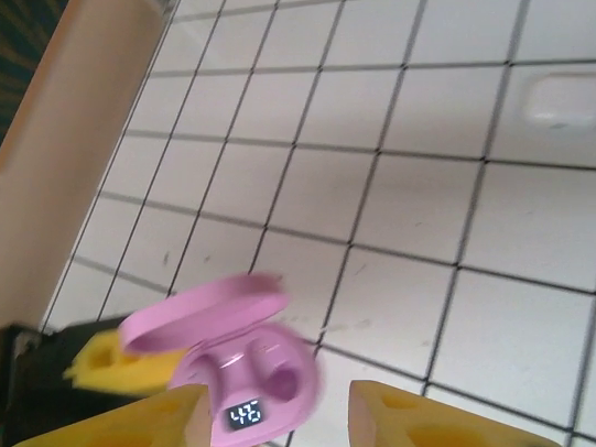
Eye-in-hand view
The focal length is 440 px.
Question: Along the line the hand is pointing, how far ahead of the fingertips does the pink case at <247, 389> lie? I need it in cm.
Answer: 4.6 cm

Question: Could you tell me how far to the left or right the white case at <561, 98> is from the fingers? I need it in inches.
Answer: Right: 9.3 in

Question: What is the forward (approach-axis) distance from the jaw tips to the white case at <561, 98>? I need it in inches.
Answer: 11.9 in

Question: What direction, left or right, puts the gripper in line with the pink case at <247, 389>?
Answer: Left

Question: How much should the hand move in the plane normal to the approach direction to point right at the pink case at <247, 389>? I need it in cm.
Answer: Left: 1.0 cm and down: 4.1 cm

